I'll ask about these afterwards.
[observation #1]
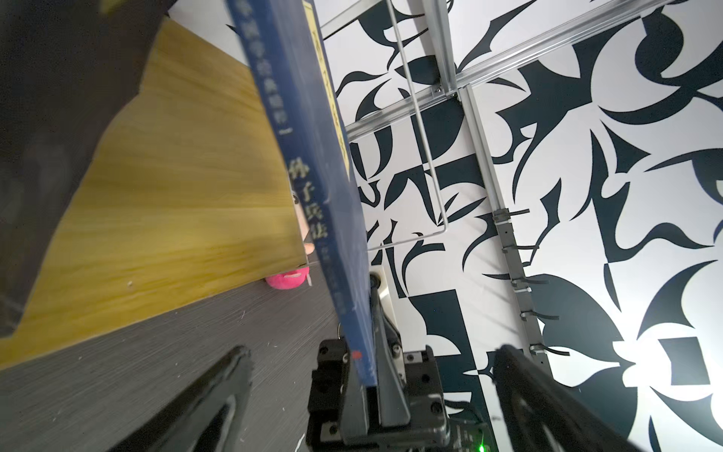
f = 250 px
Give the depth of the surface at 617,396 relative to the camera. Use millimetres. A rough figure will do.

570

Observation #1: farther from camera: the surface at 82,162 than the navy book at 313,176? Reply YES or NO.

YES

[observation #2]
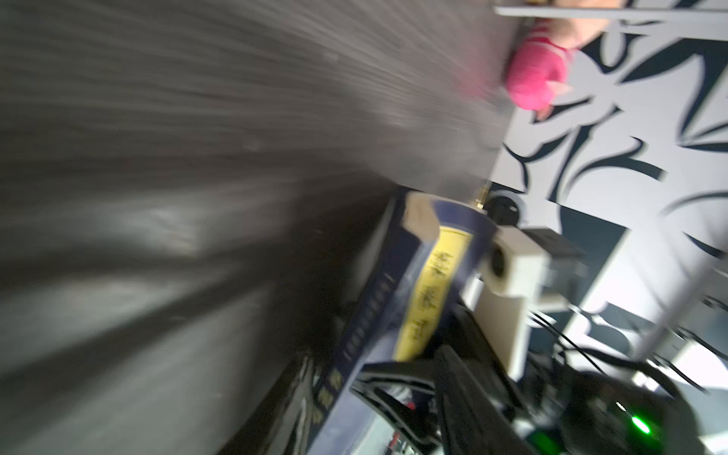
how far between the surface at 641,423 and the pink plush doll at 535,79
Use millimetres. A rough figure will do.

317

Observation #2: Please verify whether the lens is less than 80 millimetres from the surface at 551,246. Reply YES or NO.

NO

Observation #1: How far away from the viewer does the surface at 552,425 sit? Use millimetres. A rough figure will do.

65

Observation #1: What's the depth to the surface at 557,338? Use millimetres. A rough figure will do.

603

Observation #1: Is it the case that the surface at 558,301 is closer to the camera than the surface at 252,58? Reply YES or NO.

NO

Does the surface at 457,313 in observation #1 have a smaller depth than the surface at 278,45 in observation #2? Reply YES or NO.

NO

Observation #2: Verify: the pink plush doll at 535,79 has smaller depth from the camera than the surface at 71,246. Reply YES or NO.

NO

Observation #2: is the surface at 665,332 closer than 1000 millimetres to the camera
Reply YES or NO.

YES

